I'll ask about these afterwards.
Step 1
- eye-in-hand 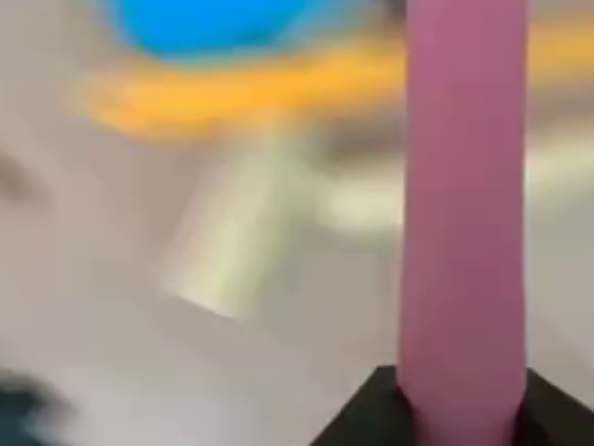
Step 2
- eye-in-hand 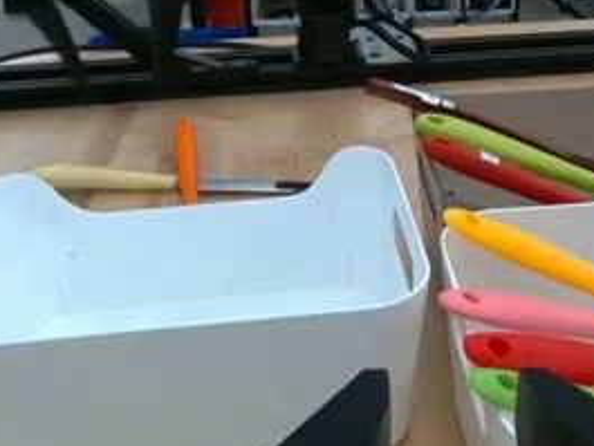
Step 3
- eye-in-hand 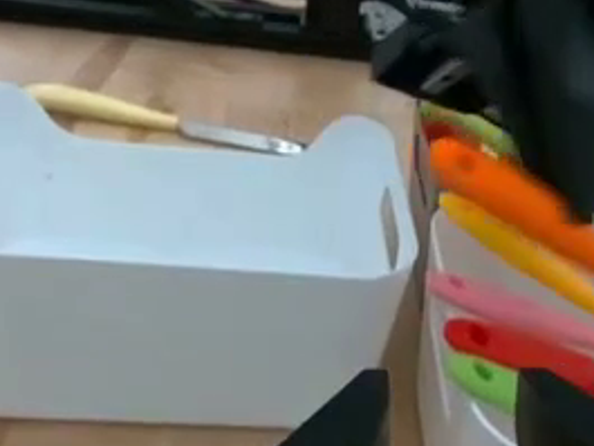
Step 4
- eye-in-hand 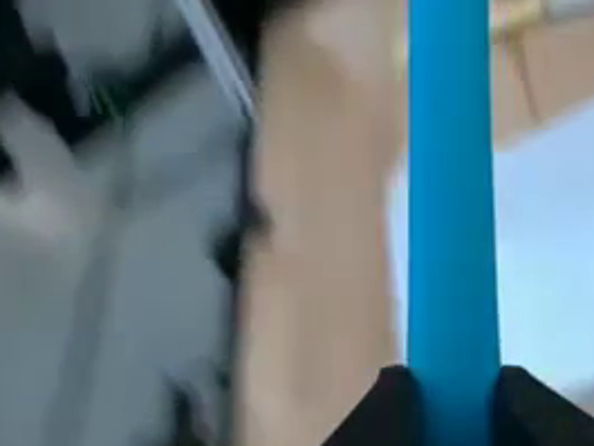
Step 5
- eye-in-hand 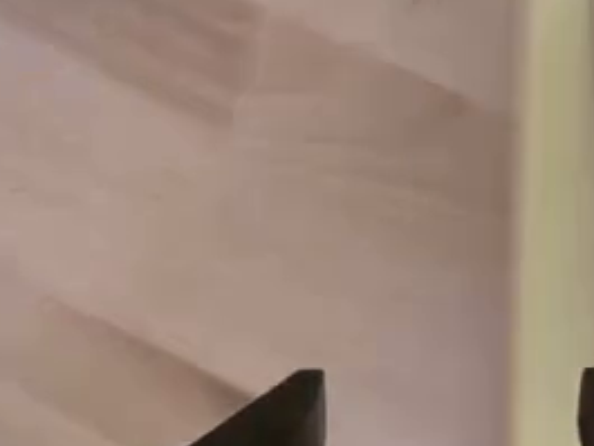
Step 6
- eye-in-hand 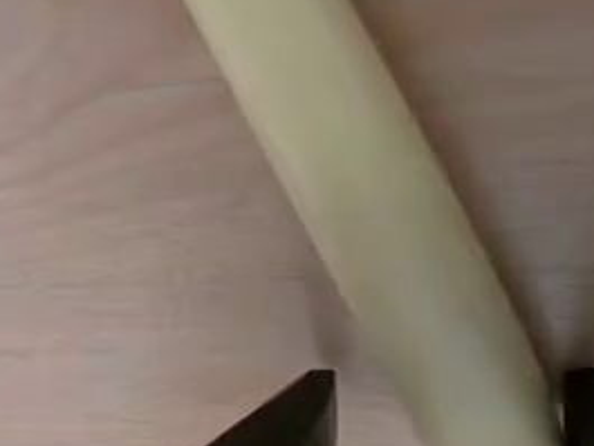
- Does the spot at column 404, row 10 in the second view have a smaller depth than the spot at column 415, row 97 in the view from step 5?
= No.
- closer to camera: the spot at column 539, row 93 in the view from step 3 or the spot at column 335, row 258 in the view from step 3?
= spot at column 539, row 93 in the view from step 3
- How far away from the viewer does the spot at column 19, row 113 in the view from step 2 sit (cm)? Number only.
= 68.7
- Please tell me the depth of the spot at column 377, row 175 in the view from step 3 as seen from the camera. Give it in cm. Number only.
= 34.5
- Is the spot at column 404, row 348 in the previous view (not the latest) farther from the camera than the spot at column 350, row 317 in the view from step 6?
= Yes.
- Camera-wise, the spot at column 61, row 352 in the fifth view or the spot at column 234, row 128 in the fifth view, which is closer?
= spot at column 234, row 128 in the fifth view
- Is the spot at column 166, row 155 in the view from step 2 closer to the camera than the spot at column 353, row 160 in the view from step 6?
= No.
